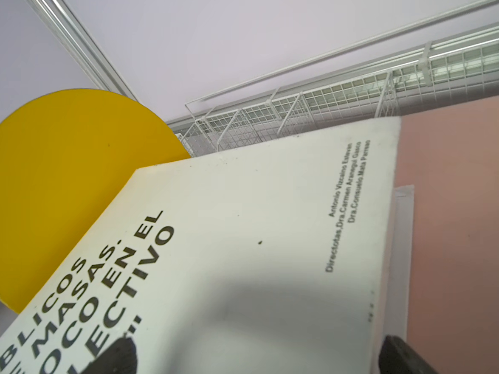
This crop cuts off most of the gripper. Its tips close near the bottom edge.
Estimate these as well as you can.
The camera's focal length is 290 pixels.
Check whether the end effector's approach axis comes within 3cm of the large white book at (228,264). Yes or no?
Yes.
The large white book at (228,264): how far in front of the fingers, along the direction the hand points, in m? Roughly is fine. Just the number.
0.04
